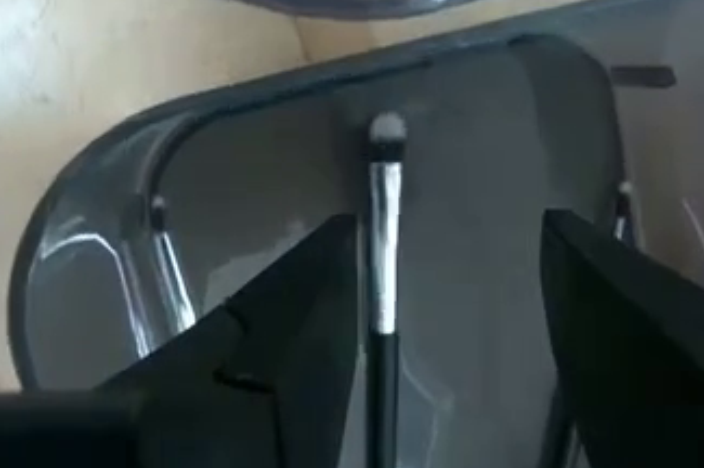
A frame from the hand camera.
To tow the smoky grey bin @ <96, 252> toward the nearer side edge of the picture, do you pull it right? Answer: no
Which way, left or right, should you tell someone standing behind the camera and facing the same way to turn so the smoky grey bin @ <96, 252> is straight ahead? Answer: left
